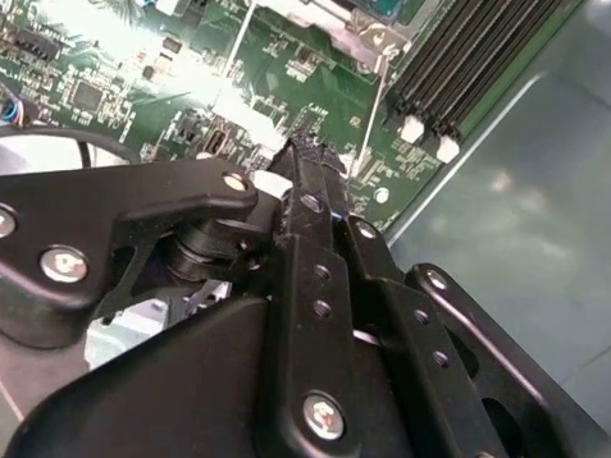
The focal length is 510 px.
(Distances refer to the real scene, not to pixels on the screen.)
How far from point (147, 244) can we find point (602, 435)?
0.090 m

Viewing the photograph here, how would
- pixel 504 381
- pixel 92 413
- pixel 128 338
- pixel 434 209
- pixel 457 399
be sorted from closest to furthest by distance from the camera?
pixel 92 413
pixel 457 399
pixel 504 381
pixel 128 338
pixel 434 209

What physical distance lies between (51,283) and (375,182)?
20.6 cm

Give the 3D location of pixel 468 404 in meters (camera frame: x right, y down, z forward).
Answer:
(0.025, 0.027, 0.080)

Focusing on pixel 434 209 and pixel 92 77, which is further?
pixel 434 209

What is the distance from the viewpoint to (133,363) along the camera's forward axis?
0.065 metres

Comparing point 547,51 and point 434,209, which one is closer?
point 547,51

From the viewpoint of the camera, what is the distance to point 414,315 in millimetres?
96

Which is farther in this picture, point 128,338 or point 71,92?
point 71,92

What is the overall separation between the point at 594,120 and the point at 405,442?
158mm

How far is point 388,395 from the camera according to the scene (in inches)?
3.29

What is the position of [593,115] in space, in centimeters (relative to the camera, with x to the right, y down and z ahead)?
(10.4, -4.1, 18.8)

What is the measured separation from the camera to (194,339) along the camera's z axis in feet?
0.239

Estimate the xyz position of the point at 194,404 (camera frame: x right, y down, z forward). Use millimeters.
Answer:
(-14, 22, 63)

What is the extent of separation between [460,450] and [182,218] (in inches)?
2.44

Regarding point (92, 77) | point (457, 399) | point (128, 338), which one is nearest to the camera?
point (457, 399)

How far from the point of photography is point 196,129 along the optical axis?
0.230 m

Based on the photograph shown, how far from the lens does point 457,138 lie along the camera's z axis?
0.229 metres

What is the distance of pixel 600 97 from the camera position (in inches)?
7.44

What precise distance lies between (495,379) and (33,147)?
0.232 metres

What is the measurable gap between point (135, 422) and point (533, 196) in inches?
7.10

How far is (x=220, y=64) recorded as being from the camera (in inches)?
8.40

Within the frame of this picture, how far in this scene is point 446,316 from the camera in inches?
4.46
